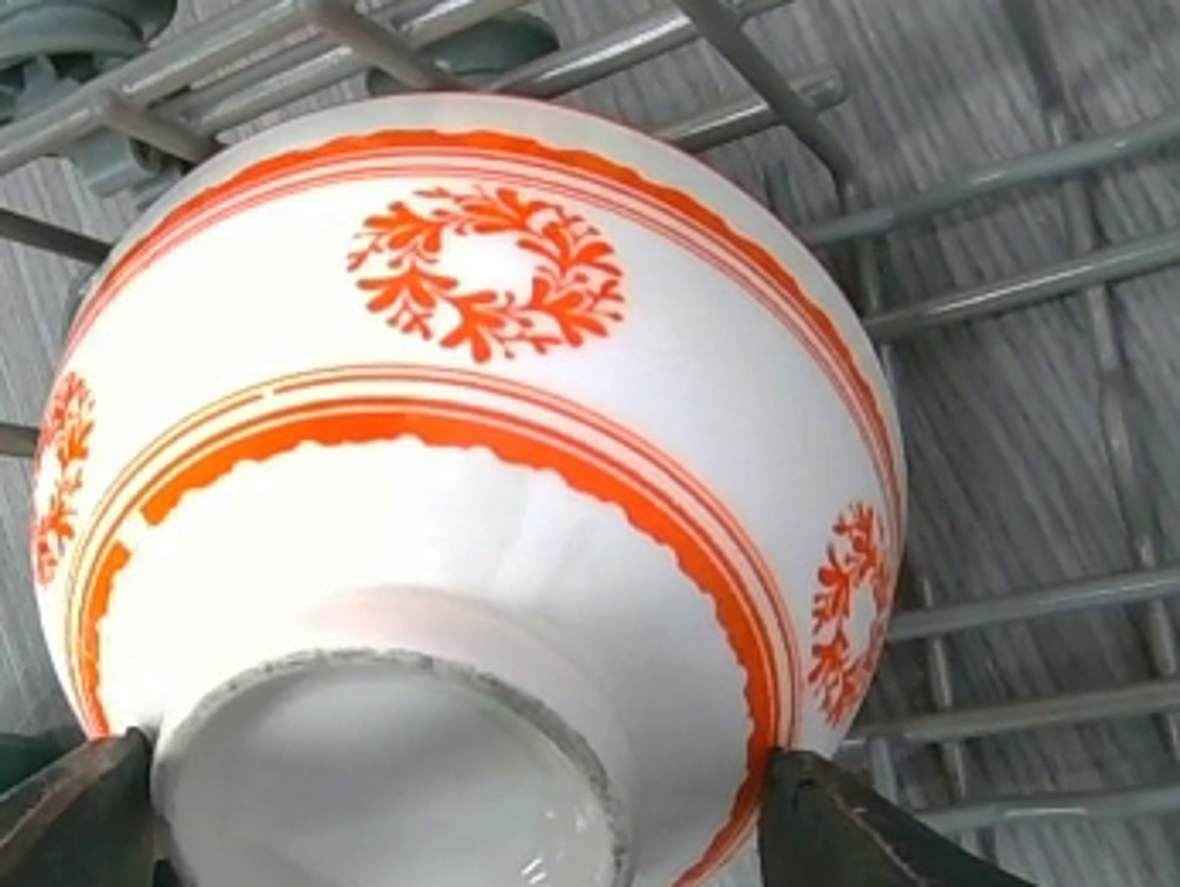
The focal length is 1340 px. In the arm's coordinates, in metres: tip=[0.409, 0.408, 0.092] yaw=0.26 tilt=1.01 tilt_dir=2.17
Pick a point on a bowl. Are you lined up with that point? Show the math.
Bowl: pixel (465, 506)
Going straight down, the gripper lands at: (457, 776)
Error right in the picture ≈ 0.012 m
Error up in the picture ≈ 0.027 m
Picture right, in the arm's axes = (cos(yaw), sin(yaw)) = (cos(0.26), sin(0.26)) = (0.966, 0.257)
Picture up, in the arm's axes = (-sin(yaw), cos(yaw)) = (-0.257, 0.966)
Move = error right * picture right + error up * picture up = 0.012 * (0.966, 0.257) + 0.027 * (-0.257, 0.966) = (0.005, 0.029) m
Goal = tip + move = (0.409, 0.408) + (0.005, 0.029) = (0.414, 0.437) m
Length of the move = sqrt(0.005^2 + 0.029^2) = 0.029 m
Lined up (within 0.02 m)? 0.029 >= 0.02, so no
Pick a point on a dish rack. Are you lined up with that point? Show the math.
Dish rack: pixel (359, 22)
Going straight down, the gripper lands at: (457, 776)
Error right in the picture ≈ -0.001 m
Error up in the picture ≈ 0.077 m
Picture right, in the arm's axes = (cos(yaw), sin(yaw)) = (cos(0.26), sin(0.26)) = (0.966, 0.257)
Picture up, in the arm's axes = (-sin(yaw), cos(yaw)) = (-0.257, 0.966)
Move = error right * picture right + error up * picture up = -0.001 * (0.966, 0.257) + 0.077 * (-0.257, 0.966) = (-0.021, 0.074) m
Goal = tip + move = (0.409, 0.408) + (-0.021, 0.074) = (0.388, 0.482) m
Length of the move = sqrt((-0.021)^2 + 0.074^2) = 0.077 m
Lined up (within 0.02 m)? 0.077 >= 0.02, so no
